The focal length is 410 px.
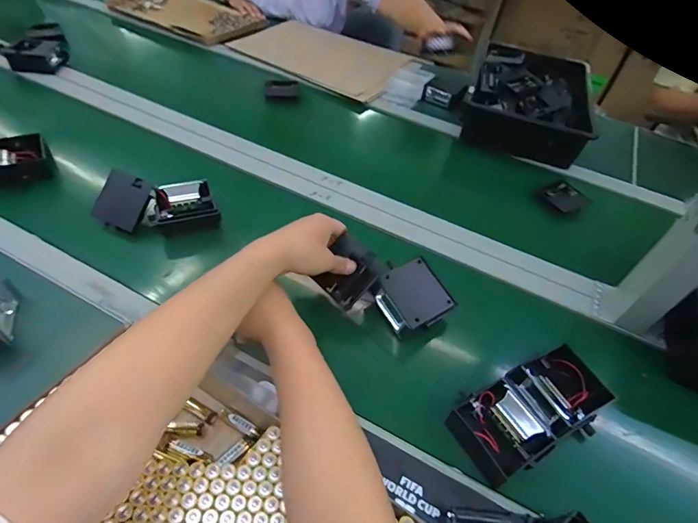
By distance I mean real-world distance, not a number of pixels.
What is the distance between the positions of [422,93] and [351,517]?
38.33 inches

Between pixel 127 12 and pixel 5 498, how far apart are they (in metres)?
1.416

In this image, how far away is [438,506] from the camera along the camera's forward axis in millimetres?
414

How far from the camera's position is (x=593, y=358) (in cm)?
61.2

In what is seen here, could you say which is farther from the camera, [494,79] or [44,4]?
[44,4]

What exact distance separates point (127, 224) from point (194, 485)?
423 millimetres

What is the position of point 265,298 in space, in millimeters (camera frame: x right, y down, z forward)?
(-90, 39, 444)

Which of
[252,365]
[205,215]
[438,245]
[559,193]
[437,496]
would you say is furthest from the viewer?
[559,193]

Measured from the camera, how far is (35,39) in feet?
3.341

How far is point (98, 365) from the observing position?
0.309 m

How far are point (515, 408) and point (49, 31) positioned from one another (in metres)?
1.288

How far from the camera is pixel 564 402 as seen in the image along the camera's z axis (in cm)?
49.7

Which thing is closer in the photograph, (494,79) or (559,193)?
(559,193)

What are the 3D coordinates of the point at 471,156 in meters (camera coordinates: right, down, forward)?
(0.304, -0.261, 1.027)

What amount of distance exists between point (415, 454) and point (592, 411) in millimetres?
213

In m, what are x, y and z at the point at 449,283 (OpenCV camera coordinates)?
(0.173, 0.038, 0.710)

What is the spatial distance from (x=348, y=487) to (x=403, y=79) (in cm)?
96.5

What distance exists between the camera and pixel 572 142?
860 mm

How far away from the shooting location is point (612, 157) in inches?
40.30

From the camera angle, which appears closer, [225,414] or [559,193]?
[225,414]

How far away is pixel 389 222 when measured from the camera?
0.731 metres

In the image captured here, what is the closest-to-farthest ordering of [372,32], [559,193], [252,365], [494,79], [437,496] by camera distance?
[437,496]
[252,365]
[559,193]
[494,79]
[372,32]

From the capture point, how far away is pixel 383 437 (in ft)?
1.562
